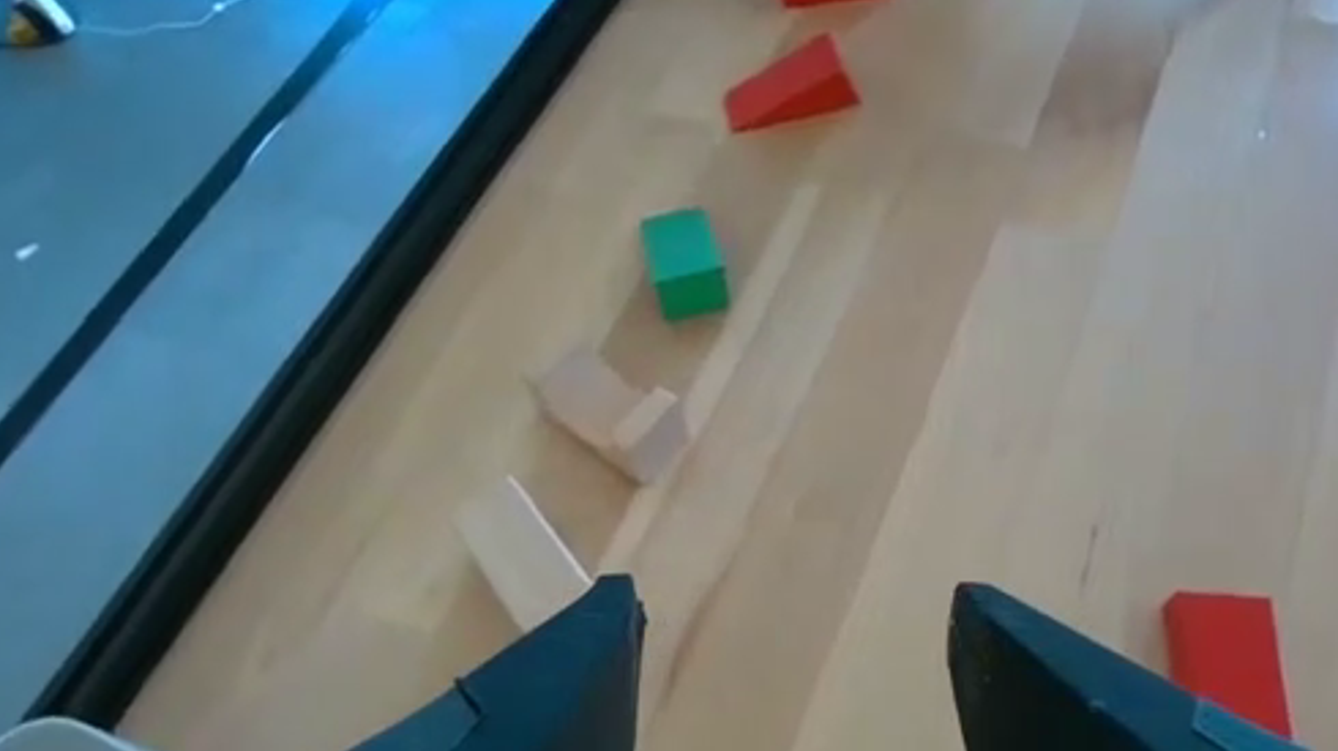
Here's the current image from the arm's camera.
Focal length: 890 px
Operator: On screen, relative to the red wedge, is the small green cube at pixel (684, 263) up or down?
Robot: down
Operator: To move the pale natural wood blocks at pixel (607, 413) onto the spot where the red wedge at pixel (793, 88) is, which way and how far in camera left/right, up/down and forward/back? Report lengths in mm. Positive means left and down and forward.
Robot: -83, -168, +77
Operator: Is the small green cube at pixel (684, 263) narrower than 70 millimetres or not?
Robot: yes
